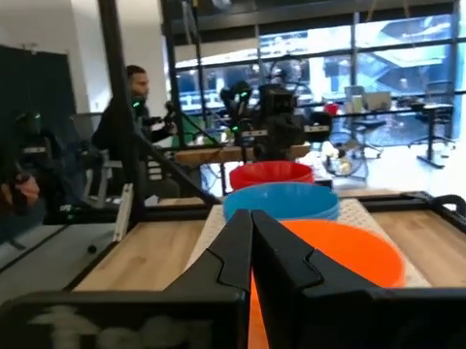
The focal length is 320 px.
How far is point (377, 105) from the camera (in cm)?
439.0
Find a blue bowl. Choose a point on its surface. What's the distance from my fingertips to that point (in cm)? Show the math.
Where the fingertips would meet: pixel (257, 227), depth ~ 10.9 cm
Blue bowl: pixel (291, 200), depth ~ 37.6 cm
Ahead = object depth - fingertip depth = 37.6 - 10.9 = 26.7 cm
Right of the fingertips ~ 6.6 cm
Down from the fingertips ~ 1.4 cm
Total distance = sqrt(ahead**2 + right**2 + down**2) = sqrt(26.7**2 + 6.6**2 + 1.4**2) = 27.5 cm
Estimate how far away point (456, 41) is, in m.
4.37
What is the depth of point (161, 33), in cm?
429.8
